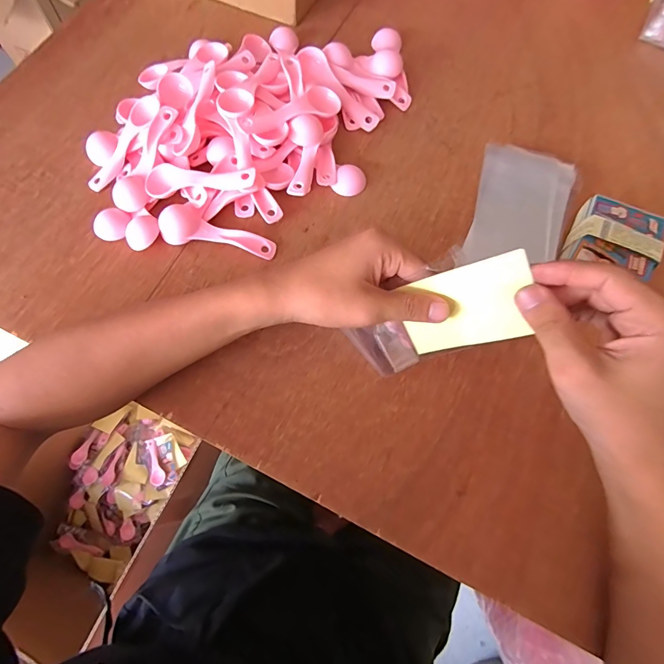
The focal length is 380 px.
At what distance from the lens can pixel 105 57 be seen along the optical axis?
0.48m

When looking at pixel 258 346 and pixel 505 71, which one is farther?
pixel 505 71

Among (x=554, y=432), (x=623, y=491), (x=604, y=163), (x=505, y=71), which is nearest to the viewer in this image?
(x=623, y=491)

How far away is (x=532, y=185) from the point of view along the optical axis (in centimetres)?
41.5

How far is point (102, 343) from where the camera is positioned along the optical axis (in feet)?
0.87

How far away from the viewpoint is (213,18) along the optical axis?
0.51m

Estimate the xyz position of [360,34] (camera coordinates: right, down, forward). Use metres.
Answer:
(0.036, -0.394, 0.510)

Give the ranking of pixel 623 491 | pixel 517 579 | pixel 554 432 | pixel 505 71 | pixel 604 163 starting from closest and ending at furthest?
1. pixel 623 491
2. pixel 517 579
3. pixel 554 432
4. pixel 604 163
5. pixel 505 71

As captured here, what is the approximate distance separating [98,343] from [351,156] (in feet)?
1.05

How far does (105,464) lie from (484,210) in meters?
1.08

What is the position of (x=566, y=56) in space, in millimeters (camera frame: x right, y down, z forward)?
(293, -347, 502)

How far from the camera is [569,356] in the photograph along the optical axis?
0.23 metres

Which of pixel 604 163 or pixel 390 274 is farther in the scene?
pixel 604 163

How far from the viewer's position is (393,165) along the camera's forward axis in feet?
1.40

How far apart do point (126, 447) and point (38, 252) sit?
0.81 meters

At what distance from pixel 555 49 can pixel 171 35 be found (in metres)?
0.50

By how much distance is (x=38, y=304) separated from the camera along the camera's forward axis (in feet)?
1.15

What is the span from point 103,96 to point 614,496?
2.125 feet

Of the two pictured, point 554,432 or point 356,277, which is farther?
point 554,432

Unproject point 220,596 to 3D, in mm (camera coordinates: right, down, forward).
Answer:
(-123, 287, 412)

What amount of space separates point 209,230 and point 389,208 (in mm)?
187

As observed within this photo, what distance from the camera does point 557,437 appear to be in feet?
1.09

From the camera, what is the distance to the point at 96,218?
0.37 metres
